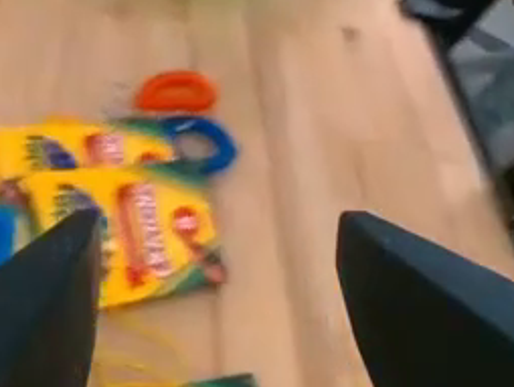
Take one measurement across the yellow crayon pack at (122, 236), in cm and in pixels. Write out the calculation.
Physical span ≈ 6.8 cm
Edges: (111, 169), (134, 301)
Span in the image = sqrt((134 - 111)^2 + (301 - 169)^2) = 134 px
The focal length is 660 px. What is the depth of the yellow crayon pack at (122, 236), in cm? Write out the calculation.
Depth = focal length * physical span / span in the image = 660 * 6.8 / 134 = 33.5 cm
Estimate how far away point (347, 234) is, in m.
0.102
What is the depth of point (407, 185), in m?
0.456
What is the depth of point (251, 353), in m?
0.335
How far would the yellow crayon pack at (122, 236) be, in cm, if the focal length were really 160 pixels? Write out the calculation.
Depth = focal length * physical span / span in the image = 160 * 6.8 / 134 = 8.1 cm
